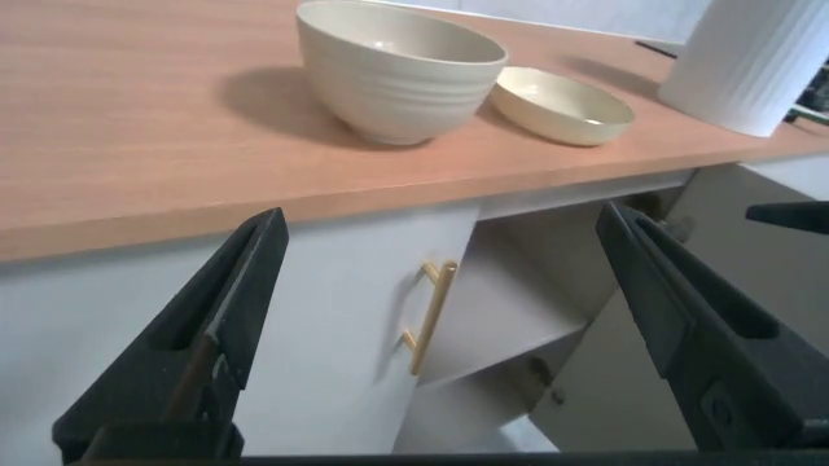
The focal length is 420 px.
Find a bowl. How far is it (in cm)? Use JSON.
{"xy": [404, 69], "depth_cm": 23.7}
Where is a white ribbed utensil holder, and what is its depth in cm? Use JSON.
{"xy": [753, 56], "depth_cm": 50.8}
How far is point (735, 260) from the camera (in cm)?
54.1
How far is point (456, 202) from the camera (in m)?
0.323
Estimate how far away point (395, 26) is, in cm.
34.8
